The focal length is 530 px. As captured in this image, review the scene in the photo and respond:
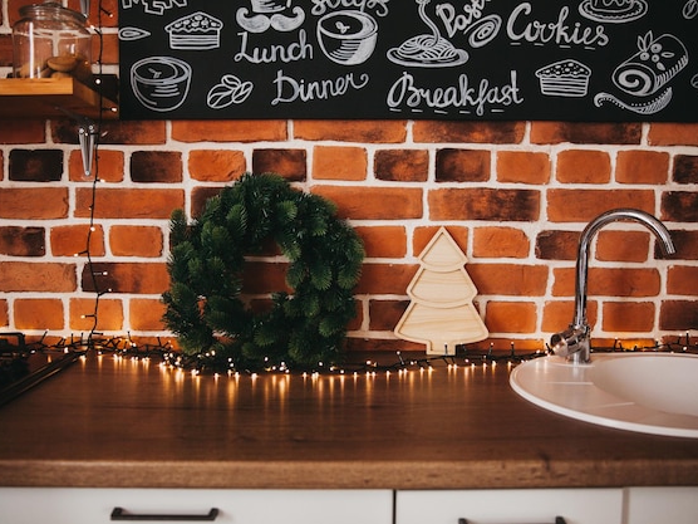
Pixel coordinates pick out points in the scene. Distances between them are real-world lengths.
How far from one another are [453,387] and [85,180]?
101 cm

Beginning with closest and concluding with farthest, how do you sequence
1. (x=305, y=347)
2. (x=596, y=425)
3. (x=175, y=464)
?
(x=175, y=464)
(x=596, y=425)
(x=305, y=347)

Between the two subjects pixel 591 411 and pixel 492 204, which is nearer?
pixel 591 411

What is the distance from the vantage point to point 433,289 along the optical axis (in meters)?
1.28

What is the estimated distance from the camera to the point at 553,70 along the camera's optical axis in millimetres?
1280

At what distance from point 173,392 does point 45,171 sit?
70 centimetres

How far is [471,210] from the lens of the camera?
132 centimetres

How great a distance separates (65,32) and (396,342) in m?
1.04

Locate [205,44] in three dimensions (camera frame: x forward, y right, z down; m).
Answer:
(1.26, -0.35, -0.52)

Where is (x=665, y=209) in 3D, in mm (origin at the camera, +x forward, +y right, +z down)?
(1344, 796, -133)

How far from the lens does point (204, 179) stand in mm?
1301

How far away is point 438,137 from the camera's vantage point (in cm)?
130

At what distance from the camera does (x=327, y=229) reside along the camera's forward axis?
1.19m

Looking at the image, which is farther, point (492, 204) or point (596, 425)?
point (492, 204)

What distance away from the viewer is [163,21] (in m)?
1.25

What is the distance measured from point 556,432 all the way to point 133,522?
0.66m

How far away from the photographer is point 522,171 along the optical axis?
4.32 feet

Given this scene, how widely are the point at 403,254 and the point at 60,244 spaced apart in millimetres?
864

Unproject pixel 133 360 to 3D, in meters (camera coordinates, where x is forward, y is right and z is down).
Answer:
(1.20, -0.50, 0.23)

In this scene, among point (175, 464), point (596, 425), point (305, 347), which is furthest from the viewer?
point (305, 347)

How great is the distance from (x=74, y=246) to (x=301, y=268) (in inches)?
23.7

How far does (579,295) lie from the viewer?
1145 millimetres

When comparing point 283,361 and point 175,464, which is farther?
point 283,361
